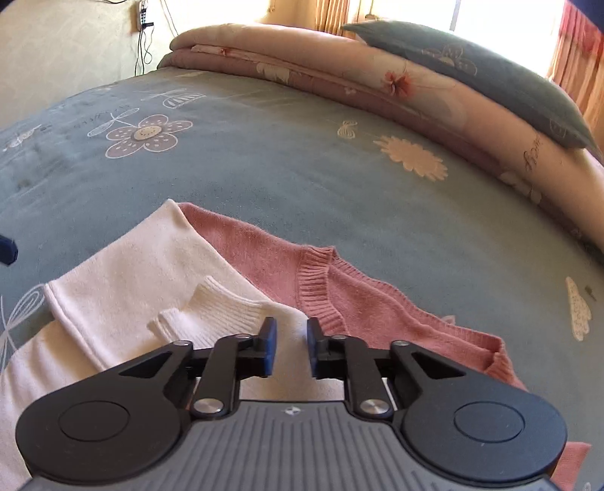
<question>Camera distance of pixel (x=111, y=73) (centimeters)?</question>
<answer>106.2</answer>
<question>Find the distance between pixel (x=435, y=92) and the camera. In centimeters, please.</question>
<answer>45.7</answer>
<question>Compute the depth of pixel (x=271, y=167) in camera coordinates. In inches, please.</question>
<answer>13.4</answer>
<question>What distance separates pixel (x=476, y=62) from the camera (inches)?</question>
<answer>16.3</answer>
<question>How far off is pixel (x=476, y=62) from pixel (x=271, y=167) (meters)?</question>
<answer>0.558</answer>
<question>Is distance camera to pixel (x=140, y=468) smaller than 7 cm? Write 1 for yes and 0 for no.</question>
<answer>1</answer>
